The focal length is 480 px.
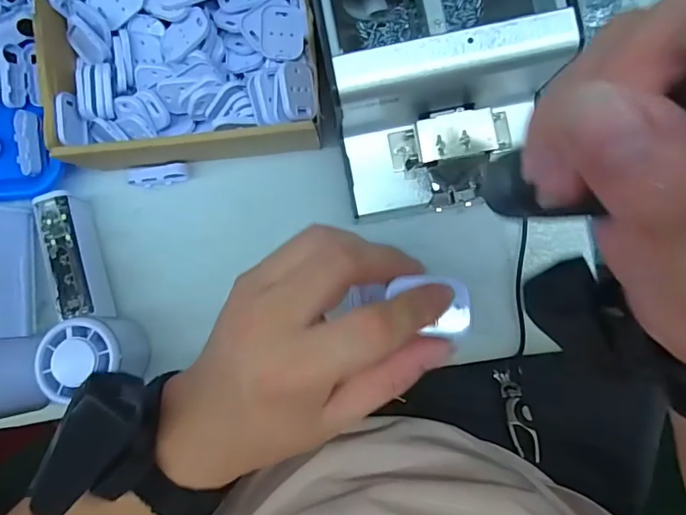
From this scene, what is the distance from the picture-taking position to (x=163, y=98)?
1.080 feet

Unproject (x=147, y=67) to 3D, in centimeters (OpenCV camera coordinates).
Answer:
(-14.2, -13.8, 33.0)

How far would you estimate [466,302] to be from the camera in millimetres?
228

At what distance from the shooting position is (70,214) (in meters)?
0.35

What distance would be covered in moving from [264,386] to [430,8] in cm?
20.9

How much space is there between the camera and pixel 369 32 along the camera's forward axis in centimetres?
33.2

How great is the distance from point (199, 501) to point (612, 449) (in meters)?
0.36

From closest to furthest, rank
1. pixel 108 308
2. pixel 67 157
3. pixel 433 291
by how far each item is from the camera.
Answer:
pixel 433 291, pixel 67 157, pixel 108 308

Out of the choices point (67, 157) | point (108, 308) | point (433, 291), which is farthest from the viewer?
point (108, 308)

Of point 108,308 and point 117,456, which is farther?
point 108,308

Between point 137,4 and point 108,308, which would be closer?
point 137,4

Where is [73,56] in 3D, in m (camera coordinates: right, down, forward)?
(-0.202, -0.150, 0.337)

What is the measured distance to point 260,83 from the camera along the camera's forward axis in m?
0.31

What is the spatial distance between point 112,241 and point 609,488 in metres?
0.47

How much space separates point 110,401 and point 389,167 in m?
0.20

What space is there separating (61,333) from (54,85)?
0.566 ft

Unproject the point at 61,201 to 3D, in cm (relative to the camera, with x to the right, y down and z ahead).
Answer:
(-21.2, -4.2, 34.6)

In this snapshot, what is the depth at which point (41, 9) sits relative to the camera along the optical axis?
1.019 feet

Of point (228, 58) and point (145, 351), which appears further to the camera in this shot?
point (145, 351)

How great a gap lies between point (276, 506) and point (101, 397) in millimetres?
162

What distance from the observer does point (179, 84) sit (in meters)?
0.32

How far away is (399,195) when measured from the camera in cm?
30.3

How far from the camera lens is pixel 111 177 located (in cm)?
37.4
